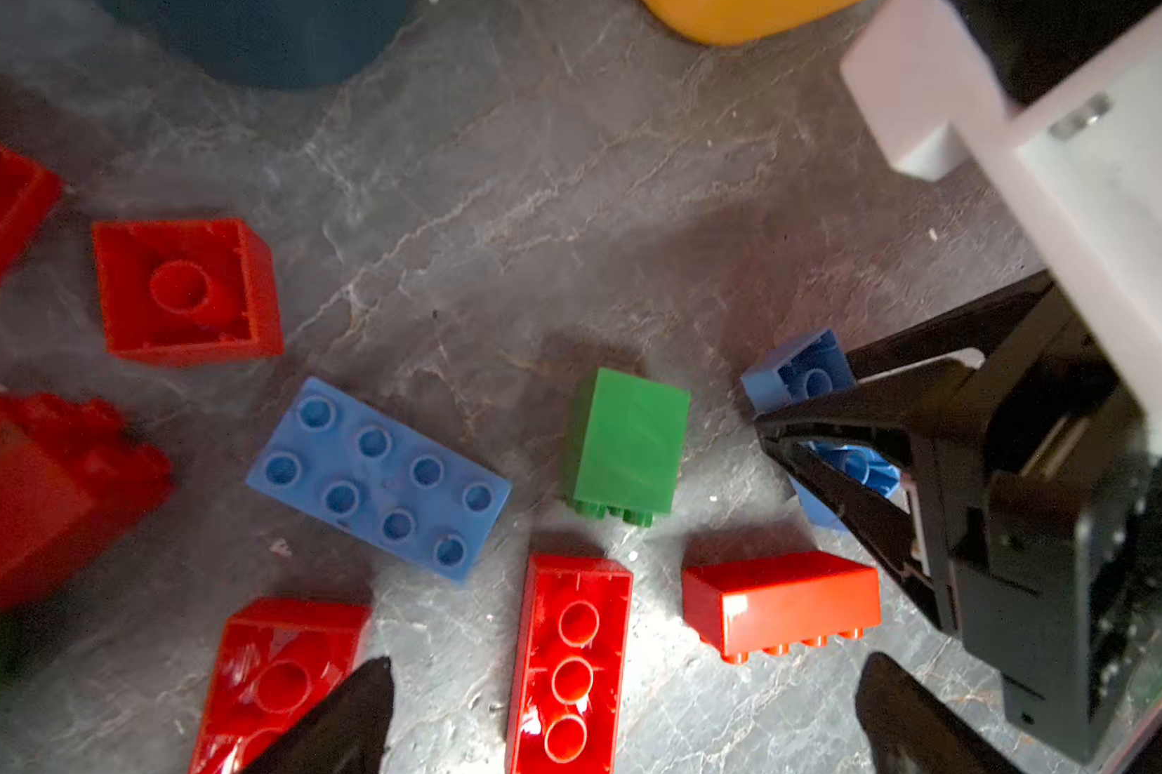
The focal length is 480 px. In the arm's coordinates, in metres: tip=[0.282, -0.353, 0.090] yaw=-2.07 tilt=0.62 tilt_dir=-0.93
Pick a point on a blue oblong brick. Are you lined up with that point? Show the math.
Blue oblong brick: pixel (380, 476)
Where the gripper would land, going straight down: (568, 604)
Error right in the picture ≈ -0.055 m
Error up in the picture ≈ 0.038 m
Picture right, in the arm's axes = (cos(yaw), sin(yaw)) = (cos(-2.07), sin(-2.07)) = (-0.479, -0.878)
Picture up, in the arm's axes = (-sin(yaw), cos(yaw)) = (0.878, -0.479)
Move = error right × picture right + error up × picture up = -0.055 × (-0.479, -0.878) + 0.038 × (0.878, -0.479) = (0.060, 0.030) m
Target = tip + move = (0.282, -0.353) + (0.060, 0.030) = (0.342, -0.323) m
Distance to move = √(0.060² + 0.030²) = 0.067 m
Lined up (within 0.02 m)? 0.067 ≥ 0.02, so no
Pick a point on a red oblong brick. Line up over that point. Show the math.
Red oblong brick: pixel (569, 680)
Where the gripper would land, going straight down: (568, 604)
Error right in the picture ≈ 0.001 m
Error up in the picture ≈ -0.022 m
Picture right, in the arm's axes = (cos(yaw), sin(yaw)) = (cos(-2.07), sin(-2.07)) = (-0.479, -0.878)
Picture up, in the arm's axes = (-sin(yaw), cos(yaw)) = (0.878, -0.479)
Move = error right × picture right + error up × picture up = 0.001 × (-0.479, -0.878) + (-0.022) × (0.878, -0.479) = (-0.020, 0.010) m
Target = tip + move = (0.282, -0.353) + (-0.020, 0.010) = (0.262, -0.343) m
Distance to move = √((-0.020)² + 0.010²) = 0.022 m
Lined up already (within 0.02 m)? 0.022 ≥ 0.02, so no
